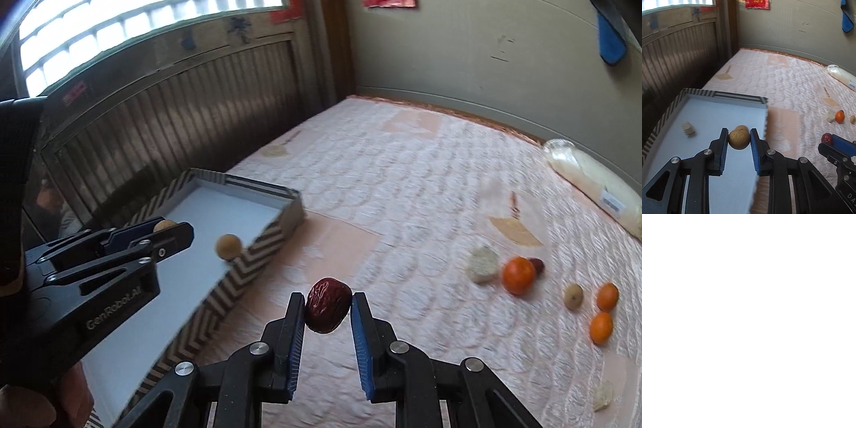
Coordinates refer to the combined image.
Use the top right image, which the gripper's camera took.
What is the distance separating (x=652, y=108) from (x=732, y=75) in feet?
0.966

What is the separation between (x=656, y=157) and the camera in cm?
15.1

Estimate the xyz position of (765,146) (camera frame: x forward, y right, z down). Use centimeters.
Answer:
(9.1, 1.5, 3.5)

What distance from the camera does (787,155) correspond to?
0.608 ft

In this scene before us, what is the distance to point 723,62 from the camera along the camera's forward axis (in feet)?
2.195

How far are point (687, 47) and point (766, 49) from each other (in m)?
0.576

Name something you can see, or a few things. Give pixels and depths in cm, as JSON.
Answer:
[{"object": "pale chunk", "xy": [689, 129], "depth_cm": 18.8}, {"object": "round brown fruit", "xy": [739, 139], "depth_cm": 10.7}, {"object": "dark slatted wall", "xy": [652, 65], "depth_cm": 19.7}, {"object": "striped-rim tray", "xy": [734, 95], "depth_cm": 24.8}]

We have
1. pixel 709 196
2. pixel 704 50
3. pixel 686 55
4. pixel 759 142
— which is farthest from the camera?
pixel 704 50

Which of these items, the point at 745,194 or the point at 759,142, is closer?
the point at 759,142

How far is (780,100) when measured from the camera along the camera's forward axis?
0.945 ft

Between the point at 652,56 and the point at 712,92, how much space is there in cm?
22.1

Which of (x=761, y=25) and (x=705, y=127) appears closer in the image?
(x=705, y=127)

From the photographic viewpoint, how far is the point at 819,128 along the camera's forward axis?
227 mm

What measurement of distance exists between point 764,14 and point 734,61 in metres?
0.463

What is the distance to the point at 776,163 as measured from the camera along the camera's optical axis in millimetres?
68

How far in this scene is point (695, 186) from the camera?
0.044 m

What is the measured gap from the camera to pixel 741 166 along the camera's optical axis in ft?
0.555

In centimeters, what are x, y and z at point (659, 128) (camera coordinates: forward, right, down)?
(17.8, -19.7, 5.1)
